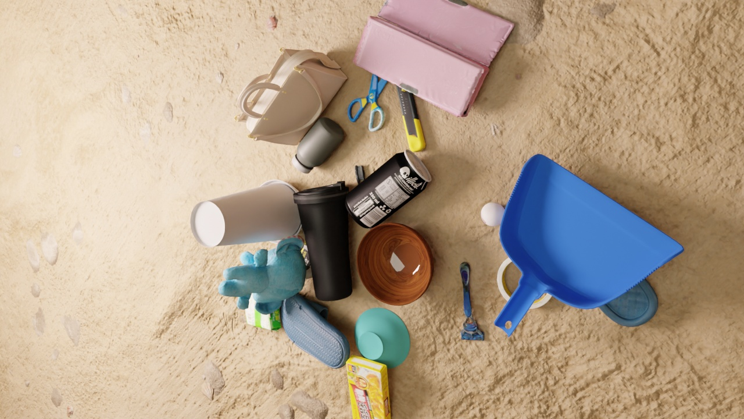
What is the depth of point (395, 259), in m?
0.929
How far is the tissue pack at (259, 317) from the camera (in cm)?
114.2
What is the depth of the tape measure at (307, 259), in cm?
109.5
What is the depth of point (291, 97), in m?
0.918
